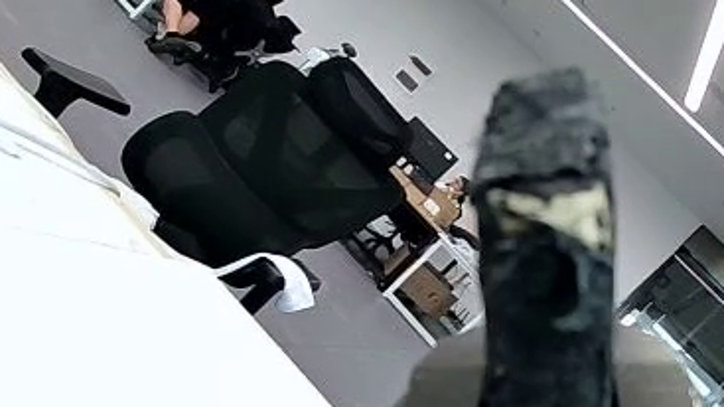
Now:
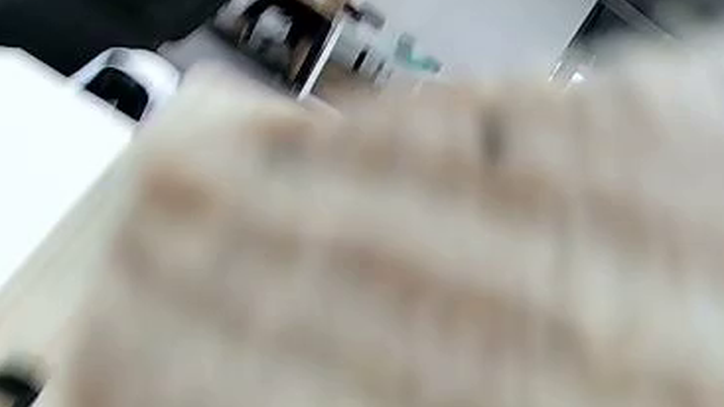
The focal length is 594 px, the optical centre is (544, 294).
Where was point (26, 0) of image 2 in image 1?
[207, 190]
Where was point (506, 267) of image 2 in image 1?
out of view
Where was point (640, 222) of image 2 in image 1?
out of view
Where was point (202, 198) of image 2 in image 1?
out of view
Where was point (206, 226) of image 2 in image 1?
out of view
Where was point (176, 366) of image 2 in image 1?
out of view
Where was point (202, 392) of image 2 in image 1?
out of view
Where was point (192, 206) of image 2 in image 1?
out of view
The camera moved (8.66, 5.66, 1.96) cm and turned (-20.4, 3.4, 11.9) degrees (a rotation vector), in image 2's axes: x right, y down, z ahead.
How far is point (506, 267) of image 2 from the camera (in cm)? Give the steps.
In image 1: out of view, so can't triangulate
Estimated depth ≈ 5.3 cm
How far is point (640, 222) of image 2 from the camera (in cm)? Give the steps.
In image 1: out of view, so can't triangulate
Estimated depth ≈ 5.4 cm
